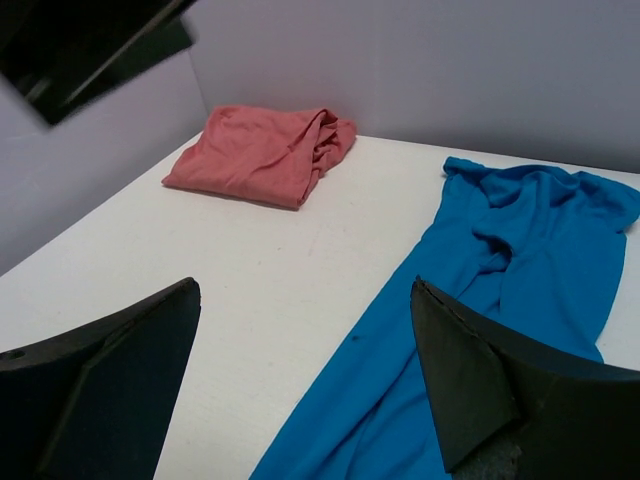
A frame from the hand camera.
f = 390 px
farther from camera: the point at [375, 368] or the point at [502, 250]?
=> the point at [502, 250]
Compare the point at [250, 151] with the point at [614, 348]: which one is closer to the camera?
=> the point at [614, 348]
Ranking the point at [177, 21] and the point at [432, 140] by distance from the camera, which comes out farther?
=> the point at [432, 140]
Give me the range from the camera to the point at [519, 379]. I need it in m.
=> 0.069 metres
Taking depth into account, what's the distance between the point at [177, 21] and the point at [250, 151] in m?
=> 0.466 metres
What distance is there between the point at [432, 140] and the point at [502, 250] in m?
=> 0.310 metres
